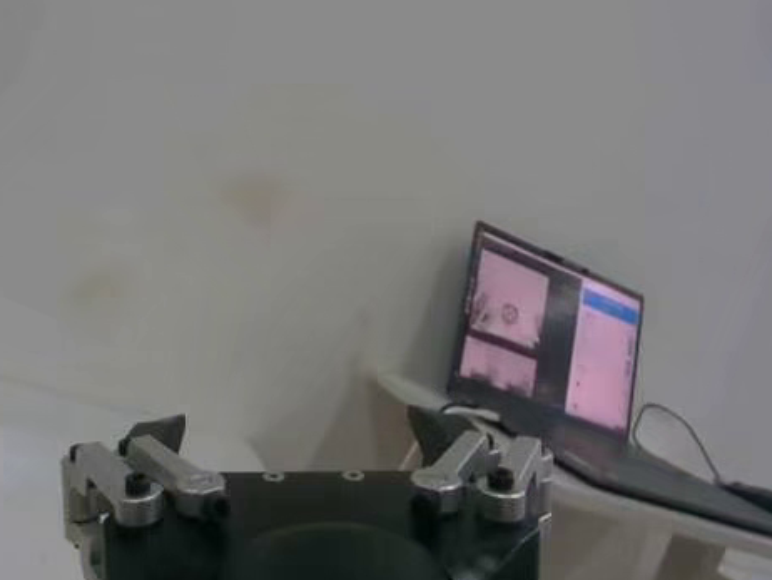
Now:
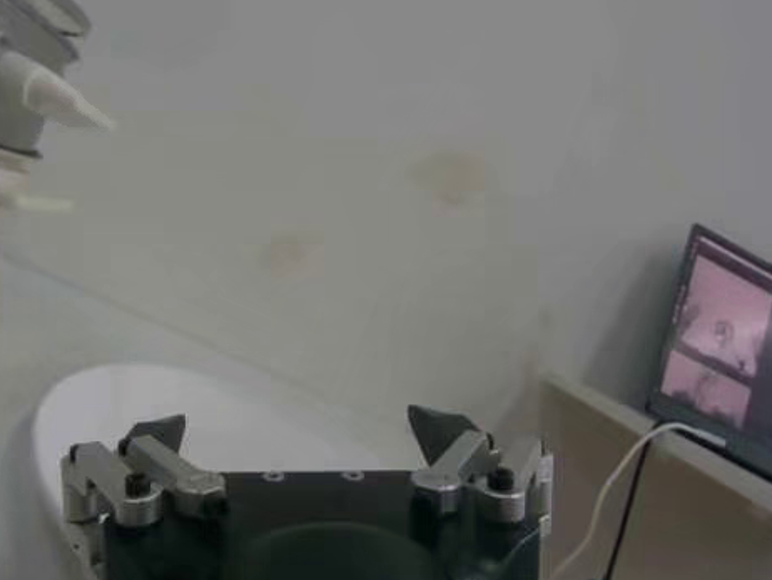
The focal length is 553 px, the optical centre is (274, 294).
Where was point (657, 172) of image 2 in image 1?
[443, 177]
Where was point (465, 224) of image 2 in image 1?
[275, 241]
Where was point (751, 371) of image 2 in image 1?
[535, 345]
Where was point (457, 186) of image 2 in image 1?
[262, 206]
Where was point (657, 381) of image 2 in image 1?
[456, 366]
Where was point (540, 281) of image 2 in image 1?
[353, 286]
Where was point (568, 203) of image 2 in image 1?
[368, 211]
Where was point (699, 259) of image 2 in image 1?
[484, 253]
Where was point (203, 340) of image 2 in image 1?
[27, 382]
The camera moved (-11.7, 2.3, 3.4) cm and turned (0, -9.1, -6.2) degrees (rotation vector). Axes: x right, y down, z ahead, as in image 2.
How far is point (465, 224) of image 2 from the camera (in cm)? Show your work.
Same point in image 1: (275, 241)
Lens distortion: small
Without the rotation = (275, 241) rotated by (0, 9.1, 6.2) degrees = (369, 245)
Shift in x = 369 − 465 = -96 px
Pixels from centre = 369 − 274 = 95 px
Depth = (focal length × move right − pixels from centre × move ahead) ÷ shift = (553 × (-11.7) − 95 × 3.4) ÷ (-96) = (-6470.1 − 323) ÷ (-96) = -6793.1 ÷ (-96) = 70.8 cm
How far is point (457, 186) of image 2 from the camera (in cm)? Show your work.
Same point in image 1: (262, 206)
Lens distortion: small
Without the rotation = (262, 206) rotated by (0, 9.1, 6.2) degrees = (360, 209)
Shift in x = 360 − 457 = -97 px
Pixels from centre = 360 − 274 = 86 px
Depth = (focal length × move right − pixels from centre × move ahead) ÷ shift = (553 × (-11.7) − 86 × 3.4) ÷ (-97) = (-6470.1 − 292.4) ÷ (-97) = -6762.5 ÷ (-97) = 69.7 cm
